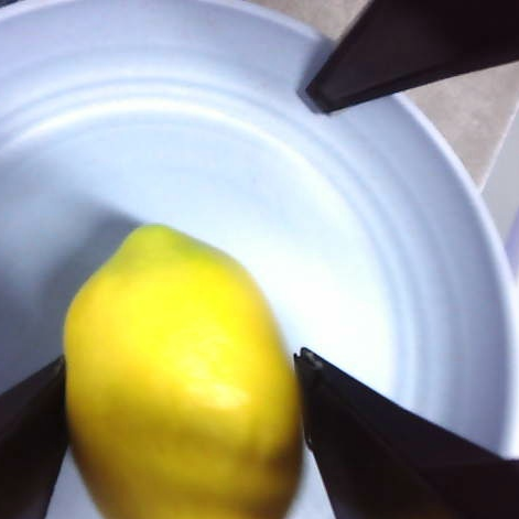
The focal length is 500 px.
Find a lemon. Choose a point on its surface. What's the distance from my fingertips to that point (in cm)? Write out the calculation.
Where the fingertips would meet: at (188, 366), depth ≈ 13.3 cm
Lemon: at (181, 380), depth ≈ 9.8 cm
Forward = object depth - fingertip depth = 9.8 - 13.3 = -3.5 cm
Right of the fingertips ≈ -0.1 cm
Down from the fingertips ≈ -0.4 cm
Distance = √(forward² + right² + down²) = √((-3.5)² + (-0.1)² + (-0.4)²) = 3.5 cm
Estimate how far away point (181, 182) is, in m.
0.18
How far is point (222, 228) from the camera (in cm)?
17.8
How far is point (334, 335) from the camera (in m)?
0.18
